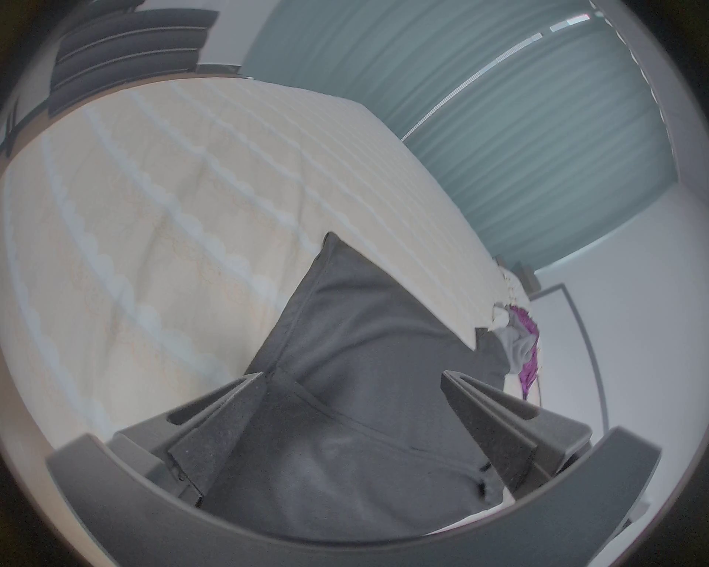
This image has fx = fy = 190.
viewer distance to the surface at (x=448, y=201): 38.1 inches
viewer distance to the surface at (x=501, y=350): 16.9 inches
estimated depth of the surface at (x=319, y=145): 12.8 inches
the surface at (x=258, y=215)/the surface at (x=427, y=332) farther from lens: The surface at (x=427, y=332)
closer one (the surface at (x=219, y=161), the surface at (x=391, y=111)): The surface at (x=219, y=161)
